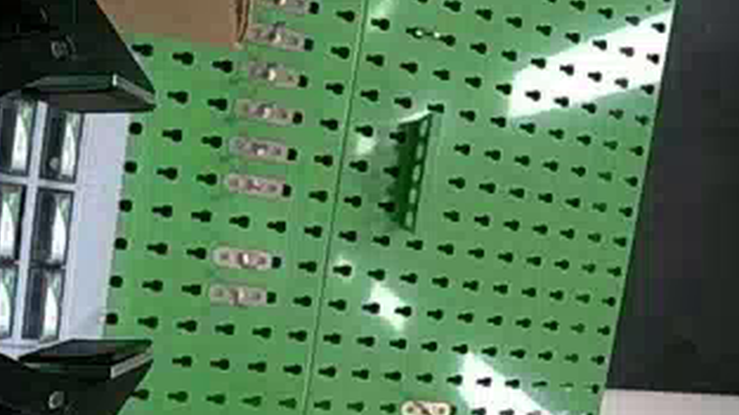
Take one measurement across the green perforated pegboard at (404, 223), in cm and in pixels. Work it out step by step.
Real span ≈ 79.4 cm
Opposite edges: (126, 193), (628, 248)
Span in pixels = √((628 − 126)² + (248 − 193)²) = 505 px
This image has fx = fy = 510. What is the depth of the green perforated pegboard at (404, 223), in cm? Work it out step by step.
Depth = focal length × real span / span in pixels = 510 × 79.4 / 505 = 80.2 cm
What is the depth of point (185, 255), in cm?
70.4
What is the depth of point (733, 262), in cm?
108.2
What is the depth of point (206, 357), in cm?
72.3
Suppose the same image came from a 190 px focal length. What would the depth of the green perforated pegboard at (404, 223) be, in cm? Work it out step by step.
Depth = focal length × real span / span in pixels = 190 × 79.4 / 505 = 29.9 cm
